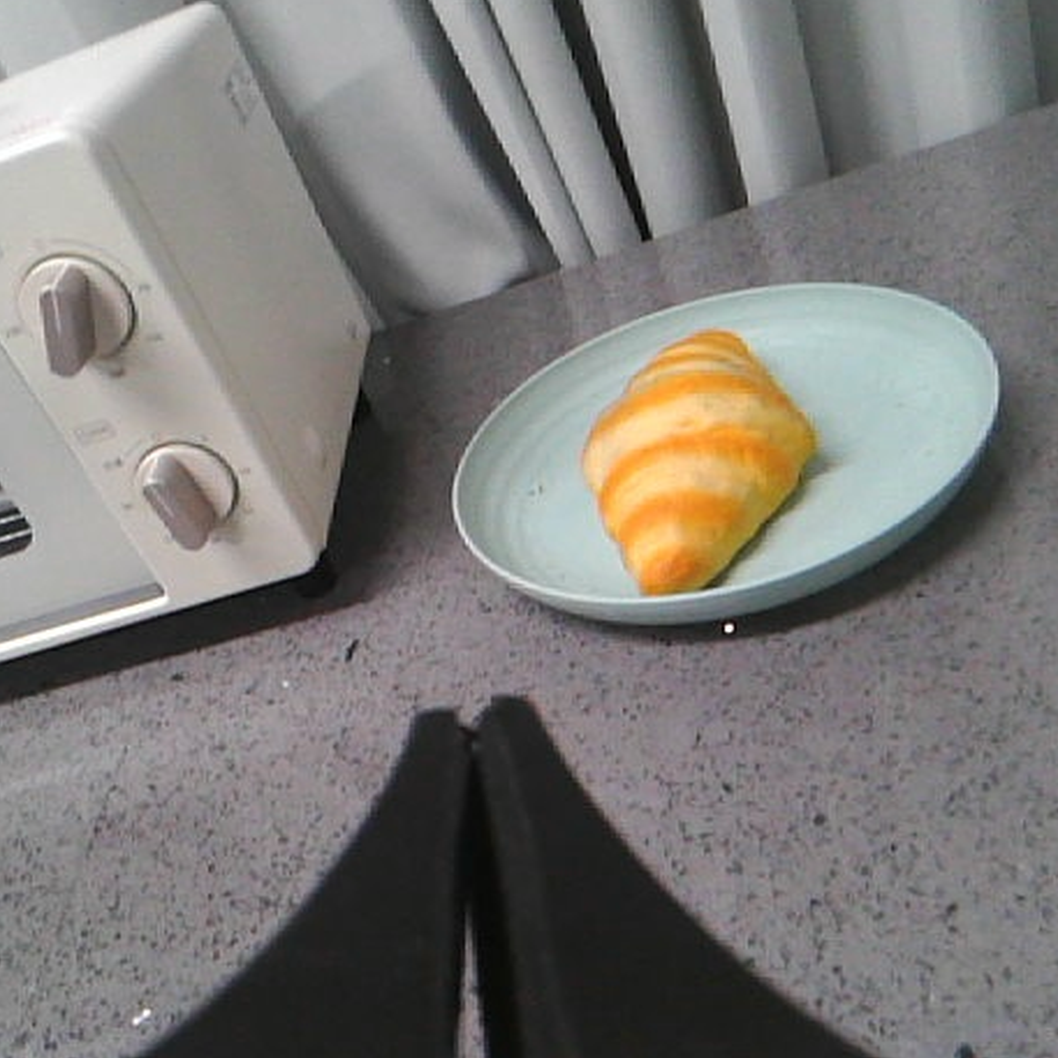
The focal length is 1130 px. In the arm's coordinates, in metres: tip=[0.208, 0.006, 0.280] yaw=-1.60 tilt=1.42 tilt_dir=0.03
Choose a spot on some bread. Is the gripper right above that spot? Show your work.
Bread: pixel (700, 461)
Spot straight below the gripper: below the image
Offset right in the image ≈ 0.032 m
Offset up in the image ≈ 0.245 m
Image right, in the arm's axes = (cos(yaw), sin(yaw)) = (cos(-1.60), sin(-1.60)) = (-0.029, -1.000)
Image up, in the arm's axes = (-sin(yaw), cos(yaw)) = (1.000, -0.029)
Move = offset right * image right + offset up * image up = 0.032 * (-0.029, -1.000) + 0.245 * (1.000, -0.029) = (0.244, -0.039) m
Goal = tip + move = (0.208, 0.006) + (0.244, -0.039) = (0.452, -0.033) m
Length of the move = sqrt(0.244^2 + (-0.039)^2) = 0.247 m
Lined up (within 0.02 m)? 0.247 >= 0.02, so no
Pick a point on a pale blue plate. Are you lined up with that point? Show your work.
Pale blue plate: pixel (892, 387)
Spot straight below the gripper: below the image
Offset right in the image ≈ 0.108 m
Offset up in the image ≈ 0.302 m
Image right, in the arm's axes = (cos(yaw), sin(yaw)) = (cos(-1.60), sin(-1.60)) = (-0.029, -1.000)
Image up, in the arm's axes = (-sin(yaw), cos(yaw)) = (1.000, -0.029)
Move = offset right * image right + offset up * image up = 0.108 * (-0.029, -1.000) + 0.302 * (1.000, -0.029) = (0.299, -0.117) m
Goal = tip + move = (0.208, 0.006) + (0.299, -0.117) = (0.507, -0.111) m
Length of the move = sqrt(0.299^2 + (-0.117)^2) = 0.321 m
Lined up (within 0.02 m)? 0.321 >= 0.02, so no
